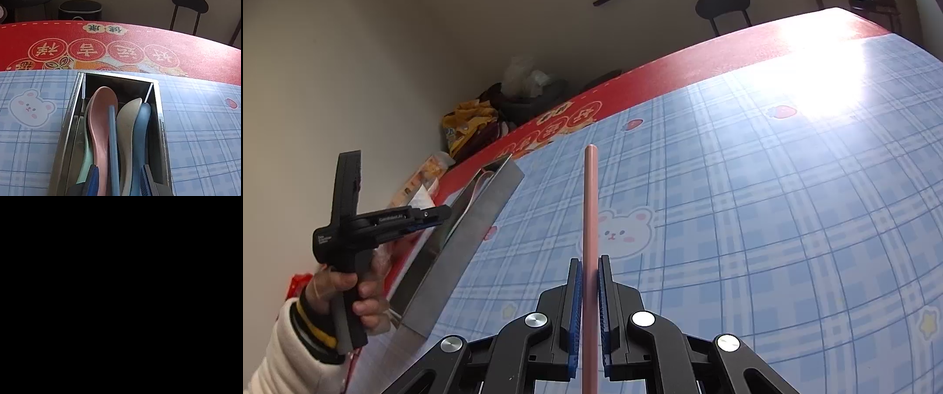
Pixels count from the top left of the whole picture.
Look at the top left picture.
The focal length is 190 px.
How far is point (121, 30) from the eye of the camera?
410 millimetres

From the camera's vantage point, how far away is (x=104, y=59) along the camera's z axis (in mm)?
313

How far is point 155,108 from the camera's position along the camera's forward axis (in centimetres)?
19.6

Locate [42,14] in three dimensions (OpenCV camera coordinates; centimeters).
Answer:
(-44.7, -50.3, 93.5)

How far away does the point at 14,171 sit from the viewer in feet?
0.505

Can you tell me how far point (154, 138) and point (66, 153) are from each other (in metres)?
0.084

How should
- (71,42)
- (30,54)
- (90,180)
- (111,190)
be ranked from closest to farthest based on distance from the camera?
(90,180) < (111,190) < (30,54) < (71,42)

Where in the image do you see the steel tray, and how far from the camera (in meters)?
[163,132], 0.171 meters

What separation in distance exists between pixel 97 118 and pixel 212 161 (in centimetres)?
15.0

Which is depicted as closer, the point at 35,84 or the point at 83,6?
the point at 35,84

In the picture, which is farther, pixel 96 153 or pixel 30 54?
pixel 30 54

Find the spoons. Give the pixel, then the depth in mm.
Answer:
(119, 132), 184 mm

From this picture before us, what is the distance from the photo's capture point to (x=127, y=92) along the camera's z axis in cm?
22.7

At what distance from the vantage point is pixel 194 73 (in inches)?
13.18

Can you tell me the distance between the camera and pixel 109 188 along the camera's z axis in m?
0.148

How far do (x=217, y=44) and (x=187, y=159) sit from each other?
0.428m

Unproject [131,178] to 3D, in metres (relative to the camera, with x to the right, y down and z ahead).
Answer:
(0.010, 0.072, 0.154)

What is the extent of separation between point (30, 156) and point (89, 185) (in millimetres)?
109

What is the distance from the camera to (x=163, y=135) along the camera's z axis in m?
0.169
